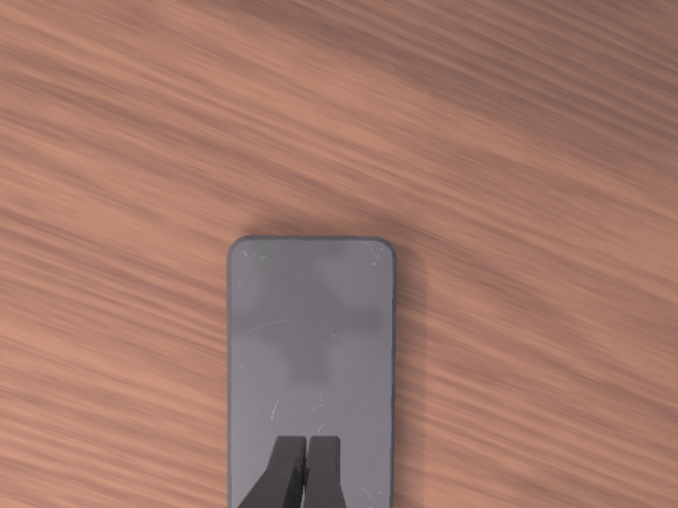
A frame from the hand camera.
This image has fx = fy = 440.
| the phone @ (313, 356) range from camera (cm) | 17.8 |
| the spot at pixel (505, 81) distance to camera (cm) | 18.6 |
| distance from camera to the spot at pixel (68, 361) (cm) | 18.0 |
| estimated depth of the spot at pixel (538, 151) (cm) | 18.8 |
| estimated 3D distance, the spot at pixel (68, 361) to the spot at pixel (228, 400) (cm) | 6.8 |
